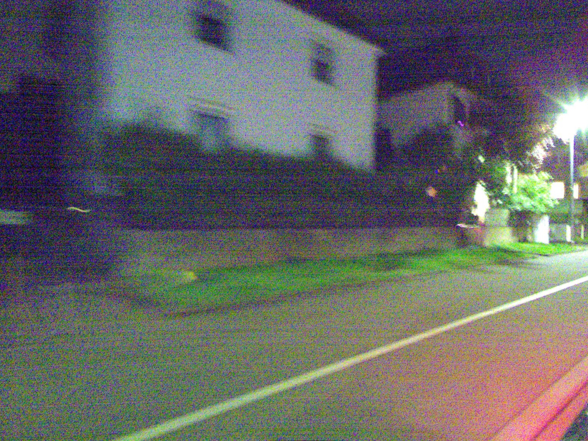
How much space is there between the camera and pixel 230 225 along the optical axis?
836 centimetres

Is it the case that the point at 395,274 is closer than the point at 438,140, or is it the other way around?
the point at 395,274

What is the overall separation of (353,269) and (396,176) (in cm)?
434

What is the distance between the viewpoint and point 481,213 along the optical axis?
16008 mm

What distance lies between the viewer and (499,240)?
16.5 meters

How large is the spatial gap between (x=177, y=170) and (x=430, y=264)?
654 cm

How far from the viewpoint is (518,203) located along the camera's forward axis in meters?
17.5

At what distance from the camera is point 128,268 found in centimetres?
693

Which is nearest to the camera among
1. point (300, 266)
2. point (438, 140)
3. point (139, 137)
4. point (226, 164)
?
point (139, 137)

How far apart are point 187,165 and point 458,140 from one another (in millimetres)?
15217

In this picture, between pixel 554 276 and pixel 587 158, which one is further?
pixel 587 158

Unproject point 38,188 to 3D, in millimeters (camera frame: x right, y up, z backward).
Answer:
(-14297, 1749, -21174)

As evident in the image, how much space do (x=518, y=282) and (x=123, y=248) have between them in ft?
26.8

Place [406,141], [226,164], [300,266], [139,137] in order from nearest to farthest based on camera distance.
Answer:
1. [139,137]
2. [226,164]
3. [300,266]
4. [406,141]

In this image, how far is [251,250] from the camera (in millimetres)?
8535

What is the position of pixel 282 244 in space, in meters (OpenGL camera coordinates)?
(-0.29, -0.56, -9.06)

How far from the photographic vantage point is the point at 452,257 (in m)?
10.5

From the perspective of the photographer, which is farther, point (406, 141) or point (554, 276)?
point (406, 141)

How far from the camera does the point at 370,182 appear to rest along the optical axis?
11.2 m

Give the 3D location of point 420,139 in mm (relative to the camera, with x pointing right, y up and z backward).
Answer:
(5494, 3366, -15513)

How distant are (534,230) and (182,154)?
19356 millimetres

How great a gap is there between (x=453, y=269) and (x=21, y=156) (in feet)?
58.2

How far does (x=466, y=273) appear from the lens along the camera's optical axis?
8761 millimetres
